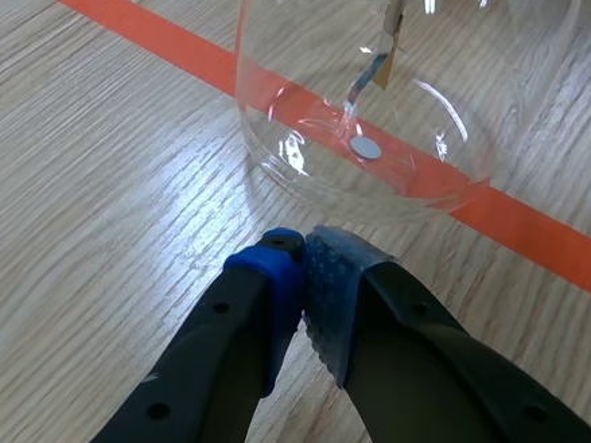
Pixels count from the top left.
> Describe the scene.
A black gripper with blue fingertips points at a wood-grain surface crossed by an orange-red stripe. Beyond the fingertips is a clear, shiny container standing over the stripe. A thin strip-like shape and a small pale disc can be seen in or through it.
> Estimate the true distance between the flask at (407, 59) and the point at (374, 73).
Approximately 20 millimetres.
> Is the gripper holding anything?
Nothing visible; its fingertips are together
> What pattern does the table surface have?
It has a streaky, light wood-grain pattern.
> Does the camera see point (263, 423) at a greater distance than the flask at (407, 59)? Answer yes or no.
No
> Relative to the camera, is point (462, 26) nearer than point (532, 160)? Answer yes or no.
No
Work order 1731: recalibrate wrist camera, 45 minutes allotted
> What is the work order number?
1731
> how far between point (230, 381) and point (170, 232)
Approximately 102 millimetres.
